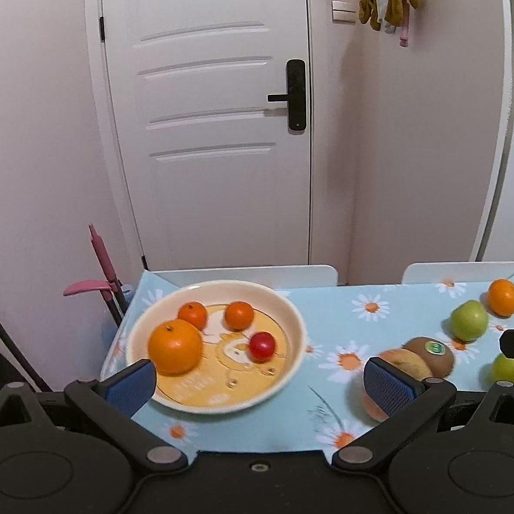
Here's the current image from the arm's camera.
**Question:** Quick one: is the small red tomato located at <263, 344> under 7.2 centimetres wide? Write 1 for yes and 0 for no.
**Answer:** 1

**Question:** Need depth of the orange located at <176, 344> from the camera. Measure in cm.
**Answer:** Around 32.0 centimetres

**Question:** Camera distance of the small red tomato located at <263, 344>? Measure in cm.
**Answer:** Around 34.4 centimetres

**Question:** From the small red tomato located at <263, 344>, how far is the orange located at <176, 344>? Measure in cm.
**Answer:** Around 9.2 centimetres

